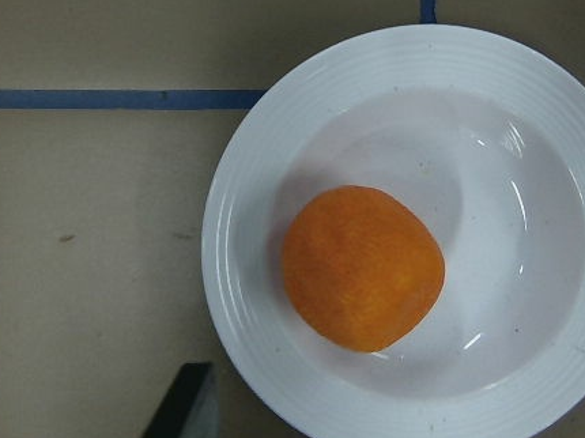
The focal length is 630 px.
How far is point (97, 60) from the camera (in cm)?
34.1
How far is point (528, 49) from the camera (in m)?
0.32
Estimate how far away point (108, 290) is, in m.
0.35
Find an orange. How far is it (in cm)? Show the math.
Pixel: (363, 261)
Endpoints: (302, 210), (416, 324)
Apparent size = √((416 − 302)² + (324 − 210)²) = 161 px
Physical size ≈ 7.9 cm
Distance from the camera = focal length × physical size / apparent size = 630 × 7.9 / 161 = 30.9 cm
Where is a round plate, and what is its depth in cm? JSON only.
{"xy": [460, 121], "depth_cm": 34.4}
